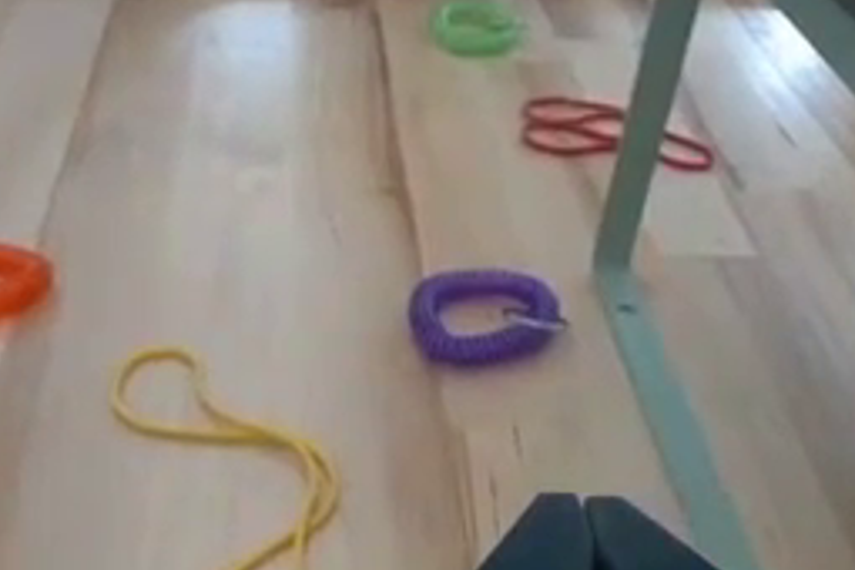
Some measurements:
<question>How far away from the viewer does the purple coil at (x=521, y=340) sit (inches)?</question>
<answer>14.5 inches or so.</answer>
<question>What's the minimum gripper opening that fits around the purple coil at (x=521, y=340) (inches)?</question>
<answer>2.0 inches wide.</answer>
